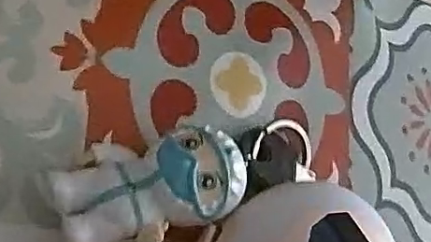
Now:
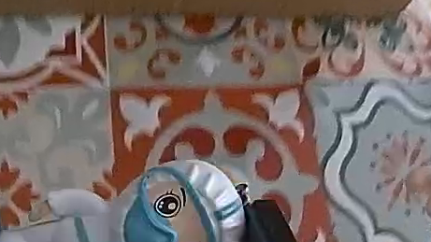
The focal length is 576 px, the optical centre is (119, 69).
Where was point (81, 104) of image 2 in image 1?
out of view
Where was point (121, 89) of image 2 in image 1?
out of view
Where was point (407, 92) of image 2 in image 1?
out of view
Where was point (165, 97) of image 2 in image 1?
out of view
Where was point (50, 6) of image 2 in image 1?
out of view
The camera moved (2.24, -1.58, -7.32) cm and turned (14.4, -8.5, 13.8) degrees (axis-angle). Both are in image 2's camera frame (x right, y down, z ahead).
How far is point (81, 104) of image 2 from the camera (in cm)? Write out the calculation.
In image 1: out of view, so can't triangulate
Estimated depth ~ 25.3 cm
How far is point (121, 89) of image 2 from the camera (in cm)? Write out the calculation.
In image 1: out of view, so can't triangulate
Estimated depth ~ 25.9 cm
